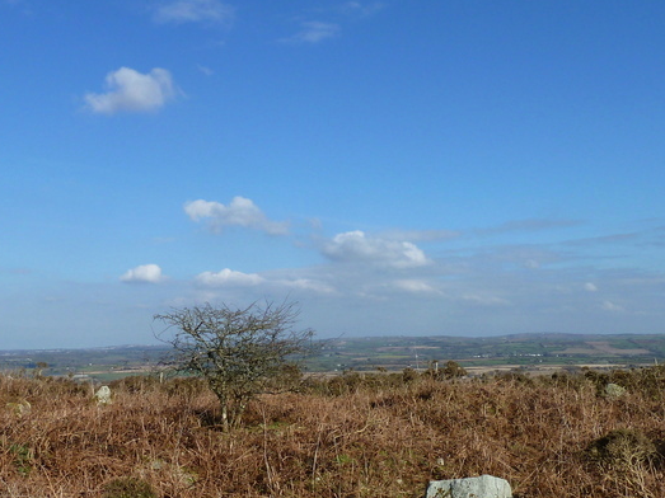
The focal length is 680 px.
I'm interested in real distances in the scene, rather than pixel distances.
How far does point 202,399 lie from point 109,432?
478 centimetres

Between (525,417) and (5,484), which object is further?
(525,417)

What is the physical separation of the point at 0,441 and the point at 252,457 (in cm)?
433

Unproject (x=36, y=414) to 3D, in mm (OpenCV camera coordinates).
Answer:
(-5782, 3251, 12923)

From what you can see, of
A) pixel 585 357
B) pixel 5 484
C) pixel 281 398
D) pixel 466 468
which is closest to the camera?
pixel 5 484

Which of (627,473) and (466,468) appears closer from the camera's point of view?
(627,473)

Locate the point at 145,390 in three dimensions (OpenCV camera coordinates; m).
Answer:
(-5.24, 3.98, 18.75)

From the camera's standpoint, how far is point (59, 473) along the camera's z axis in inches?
416

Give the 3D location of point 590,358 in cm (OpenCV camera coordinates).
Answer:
(2121, 913, 5916)

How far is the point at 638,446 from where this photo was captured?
34.6ft

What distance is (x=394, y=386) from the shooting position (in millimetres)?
20477

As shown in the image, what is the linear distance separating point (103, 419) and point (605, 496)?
29.0 feet

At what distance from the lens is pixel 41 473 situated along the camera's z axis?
411 inches

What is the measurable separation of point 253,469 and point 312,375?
8.59 meters

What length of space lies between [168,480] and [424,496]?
12.5 feet

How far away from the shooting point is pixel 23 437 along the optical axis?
38.1 ft

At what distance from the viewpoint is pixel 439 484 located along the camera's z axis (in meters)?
9.72

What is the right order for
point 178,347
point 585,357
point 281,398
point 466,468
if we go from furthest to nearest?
point 585,357
point 281,398
point 178,347
point 466,468

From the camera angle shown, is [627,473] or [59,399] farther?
[59,399]

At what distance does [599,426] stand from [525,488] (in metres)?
3.53

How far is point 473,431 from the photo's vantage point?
44.2 ft

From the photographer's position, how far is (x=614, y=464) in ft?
33.1

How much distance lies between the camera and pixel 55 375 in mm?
21672
